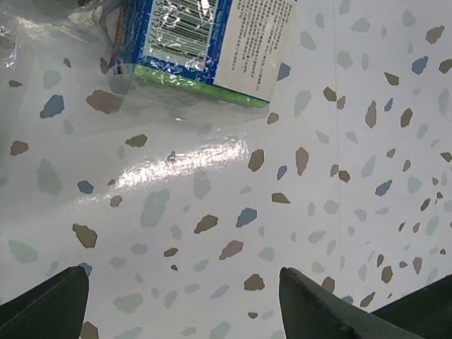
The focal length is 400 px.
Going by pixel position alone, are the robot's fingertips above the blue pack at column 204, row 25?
No.

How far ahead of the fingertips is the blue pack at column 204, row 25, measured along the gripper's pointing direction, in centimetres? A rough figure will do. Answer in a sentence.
Moving straight along its axis, the tool tip reaches the level of the blue pack at column 204, row 25 after 9 cm.

